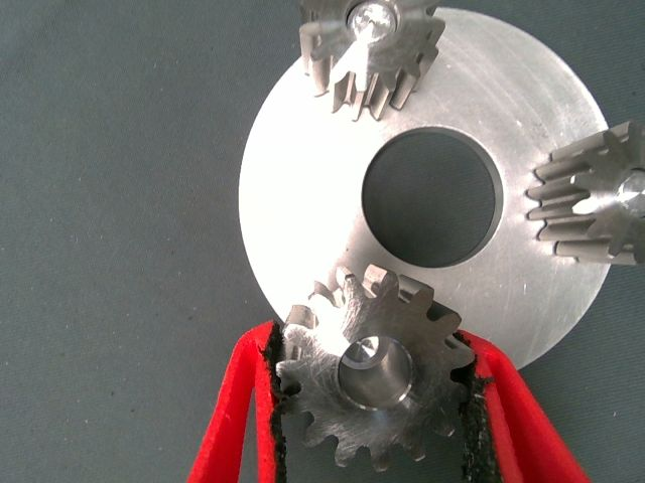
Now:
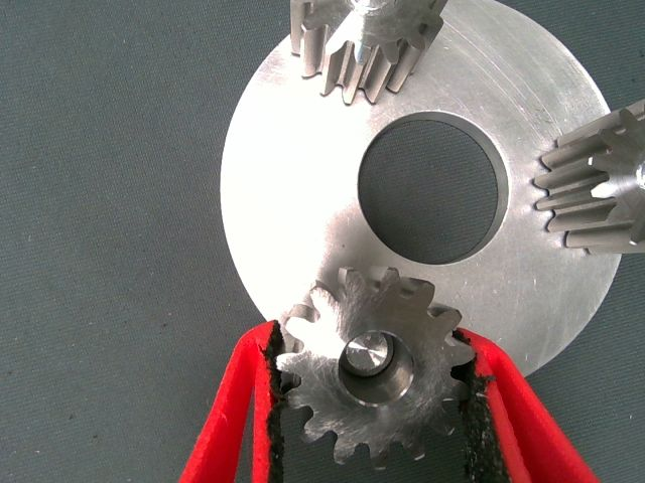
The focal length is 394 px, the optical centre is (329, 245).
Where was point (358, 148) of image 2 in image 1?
[362, 162]
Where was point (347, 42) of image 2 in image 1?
[349, 72]
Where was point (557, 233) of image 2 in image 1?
[547, 242]
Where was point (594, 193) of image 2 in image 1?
[575, 210]
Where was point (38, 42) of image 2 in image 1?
[83, 68]
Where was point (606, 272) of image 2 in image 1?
[594, 279]
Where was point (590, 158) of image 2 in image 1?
[573, 177]
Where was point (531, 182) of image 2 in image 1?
[525, 193]
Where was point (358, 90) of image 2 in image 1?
[363, 107]
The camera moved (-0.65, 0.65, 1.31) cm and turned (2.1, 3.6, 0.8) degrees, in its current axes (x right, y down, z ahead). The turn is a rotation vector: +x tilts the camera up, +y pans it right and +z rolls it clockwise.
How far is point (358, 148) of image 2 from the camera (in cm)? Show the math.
Match in image 1: (362, 162)
Lens distortion: small
Without the rotation = (362, 162) rotated by (-2.1, -3.6, -0.8) degrees = (336, 177)
Parallax in y = 177 − 148 = 29 px
Pixels from centre = 177 − 245 = -68 px
Depth = (focal length × move down − pixels from centre × move ahead) ÷ parallax = (394 × 0.65 − (-68) × 1.31) ÷ 29 = (256.1 − (-89.08)) ÷ 29 = 345.18 ÷ 29 = 11.9 cm
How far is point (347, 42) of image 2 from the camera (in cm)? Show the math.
Match in image 1: (349, 72)
Lens distortion: small
Without the rotation = (349, 72) rotated by (-2.1, -3.6, -0.8) degrees = (322, 89)
Parallax in y = 89 − 42 = 47 px
Pixels from centre = 89 − 245 = -156 px
Depth = (focal length × move down − pixels from centre × move ahead) ÷ parallax = (394 × 0.65 − (-156) × 1.31) ÷ 47 = (256.1 − (-204.36)) ÷ 47 = 460.46 ÷ 47 = 9.8 cm
